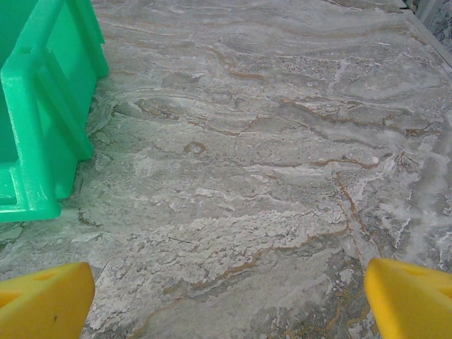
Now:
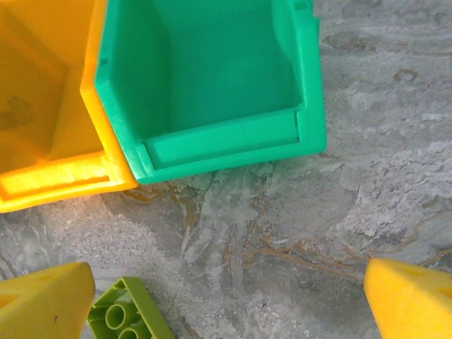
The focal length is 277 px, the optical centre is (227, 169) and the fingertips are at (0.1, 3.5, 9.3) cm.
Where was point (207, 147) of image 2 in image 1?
out of view
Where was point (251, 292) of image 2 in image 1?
out of view
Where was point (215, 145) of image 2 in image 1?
out of view
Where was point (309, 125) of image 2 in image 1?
[27, 184]
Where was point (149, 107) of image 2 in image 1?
out of view
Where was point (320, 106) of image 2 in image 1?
[38, 164]
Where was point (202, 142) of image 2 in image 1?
out of view
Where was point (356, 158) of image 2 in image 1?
[117, 229]
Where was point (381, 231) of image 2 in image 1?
[109, 322]
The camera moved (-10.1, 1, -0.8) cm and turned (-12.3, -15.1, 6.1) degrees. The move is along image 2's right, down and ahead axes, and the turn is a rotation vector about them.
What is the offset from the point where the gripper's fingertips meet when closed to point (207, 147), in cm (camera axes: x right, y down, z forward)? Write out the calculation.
In image 1: out of view, so can't triangulate
Estimated depth: about 16.6 cm
Right of the camera = (x - centre x) * depth / focal length = (207 - 227) * 16.6 / 277 = -1.2 cm
Down from the camera = (y - centre y) * depth / focal length = (147 - 169) * 16.6 / 277 = -1.3 cm
From the fingertips = (right, down, depth) - fingertips = (-1.2, -1.3, 16.6) - (0.1, 3.5, 9.3) = (-1.3, -4.8, 7.3) cm
Would closing now pinch that exact spot? no
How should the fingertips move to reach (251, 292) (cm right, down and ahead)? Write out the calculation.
In image 1: out of view, so can't triangulate
Estimated depth: about 16.4 cm
Right of the camera = (x - centre x) * depth / focal length = (251 - 227) * 16.4 / 277 = 1.4 cm
Down from the camera = (y - centre y) * depth / focal length = (292 - 169) * 16.4 / 277 = 7.3 cm
From the fingertips = (right, down, depth) - fingertips = (1.4, 7.3, 16.4) - (0.1, 3.5, 9.3) = (1.3, 3.8, 7.1) cm
Would closing now pinch that exact spot? no
